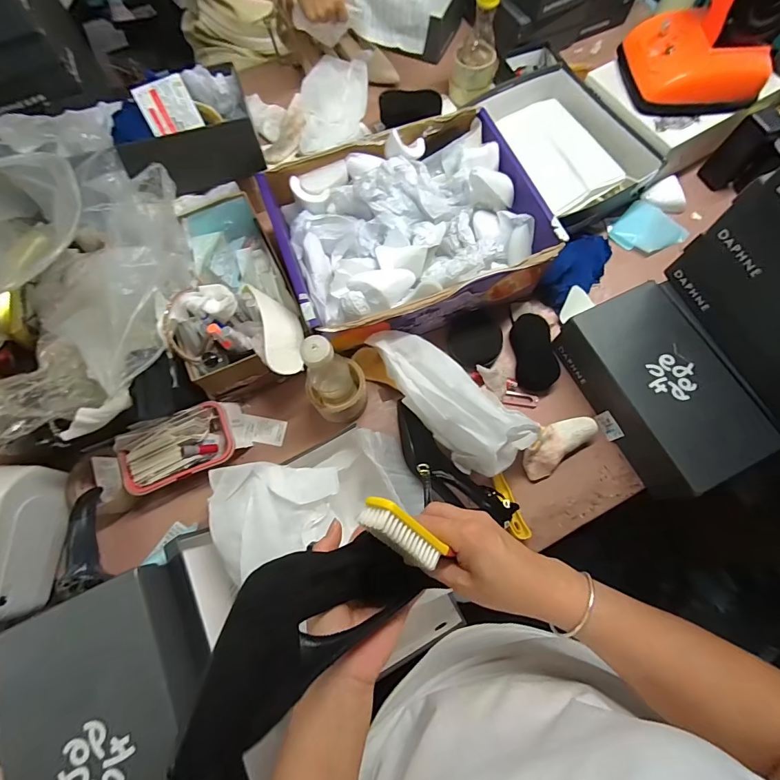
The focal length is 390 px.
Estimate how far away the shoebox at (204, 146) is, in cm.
63.1
